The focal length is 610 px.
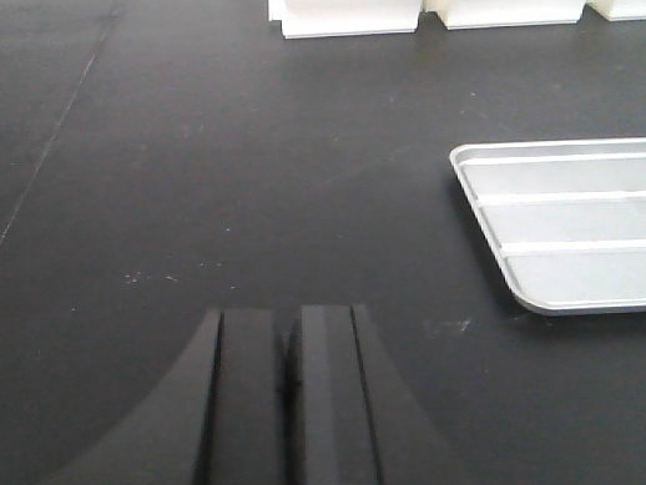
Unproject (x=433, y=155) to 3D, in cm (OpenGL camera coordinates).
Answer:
(7.4, 5.9, -41.3)

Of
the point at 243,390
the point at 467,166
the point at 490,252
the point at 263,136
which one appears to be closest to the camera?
the point at 243,390

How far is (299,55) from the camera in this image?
1.782 feet

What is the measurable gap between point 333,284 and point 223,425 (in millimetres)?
227

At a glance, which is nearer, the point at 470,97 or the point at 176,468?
the point at 176,468

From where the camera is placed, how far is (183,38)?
0.578 meters

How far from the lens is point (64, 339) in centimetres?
28.8

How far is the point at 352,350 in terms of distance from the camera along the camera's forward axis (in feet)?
0.354

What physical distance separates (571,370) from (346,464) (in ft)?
0.734

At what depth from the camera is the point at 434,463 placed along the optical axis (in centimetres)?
8.3

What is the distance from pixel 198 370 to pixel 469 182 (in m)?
0.313

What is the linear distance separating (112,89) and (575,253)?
0.369 metres

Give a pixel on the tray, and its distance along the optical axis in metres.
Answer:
(574, 259), 0.333 metres

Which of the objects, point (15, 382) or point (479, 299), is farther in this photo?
point (479, 299)

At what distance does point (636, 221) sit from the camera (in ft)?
1.169

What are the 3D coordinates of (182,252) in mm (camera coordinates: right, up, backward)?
(-77, -6, -337)

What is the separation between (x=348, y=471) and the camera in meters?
0.083

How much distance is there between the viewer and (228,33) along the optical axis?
1.922 ft
